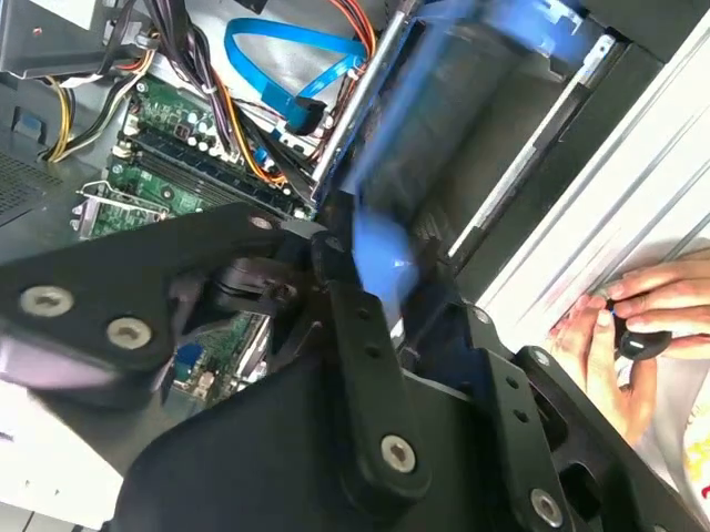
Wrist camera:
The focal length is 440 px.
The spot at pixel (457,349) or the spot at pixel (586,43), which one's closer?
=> That's the spot at pixel (457,349).
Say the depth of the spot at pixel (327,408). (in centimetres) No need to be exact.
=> Estimated at 7 cm.
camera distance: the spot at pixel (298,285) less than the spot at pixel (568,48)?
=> yes
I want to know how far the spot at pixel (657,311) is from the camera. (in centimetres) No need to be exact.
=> Its depth is about 37 cm.
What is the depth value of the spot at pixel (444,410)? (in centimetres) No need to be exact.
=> Close to 8 cm.
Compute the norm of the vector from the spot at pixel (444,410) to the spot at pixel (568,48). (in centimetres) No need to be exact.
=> I'd say 17 cm.
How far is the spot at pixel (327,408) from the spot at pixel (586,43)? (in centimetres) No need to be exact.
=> 19 cm
